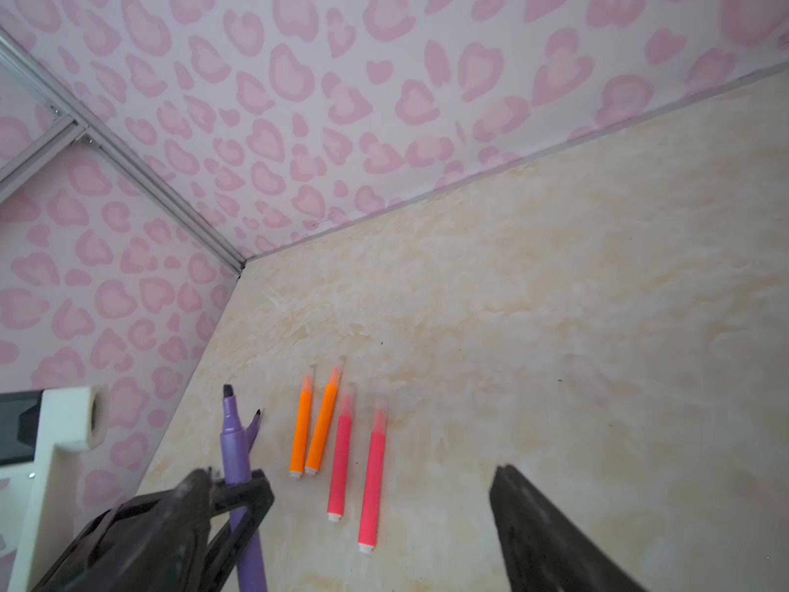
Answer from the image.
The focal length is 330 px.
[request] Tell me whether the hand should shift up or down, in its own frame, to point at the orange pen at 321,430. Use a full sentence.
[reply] In the tool frame, the vertical direction toward the orange pen at 321,430 is down.
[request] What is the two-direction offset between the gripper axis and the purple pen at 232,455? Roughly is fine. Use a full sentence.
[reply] To center the purple pen at 232,455 on the tool axis, the gripper moves 0.07 metres left and 0.08 metres down.
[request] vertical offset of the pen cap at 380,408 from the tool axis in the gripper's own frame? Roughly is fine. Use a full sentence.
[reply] The TCP, moving up or down in gripper coordinates to center on the pen cap at 380,408, needs to go 0.18 metres down.
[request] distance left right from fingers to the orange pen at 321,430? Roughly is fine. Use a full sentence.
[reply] Relative to the jaws, the side-to-side position of the orange pen at 321,430 is 0.03 metres left.
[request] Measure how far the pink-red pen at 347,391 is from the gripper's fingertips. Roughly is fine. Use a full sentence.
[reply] Measured from the fingertips, the pink-red pen at 347,391 is 0.33 metres away.
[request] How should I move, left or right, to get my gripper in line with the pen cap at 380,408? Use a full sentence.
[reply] Relative to the end effector, the pen cap at 380,408 falls on the right.
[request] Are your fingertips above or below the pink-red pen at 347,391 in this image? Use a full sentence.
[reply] The fingertips appear below the pink-red pen at 347,391 in the image.
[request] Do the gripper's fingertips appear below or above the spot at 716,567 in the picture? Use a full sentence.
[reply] In the picture, the gripper's fingertips are above the spot at 716,567.
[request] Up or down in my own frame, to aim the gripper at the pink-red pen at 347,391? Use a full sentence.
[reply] In gripper coordinates, pointing straight at the pink-red pen at 347,391 requires the gripper to move down.
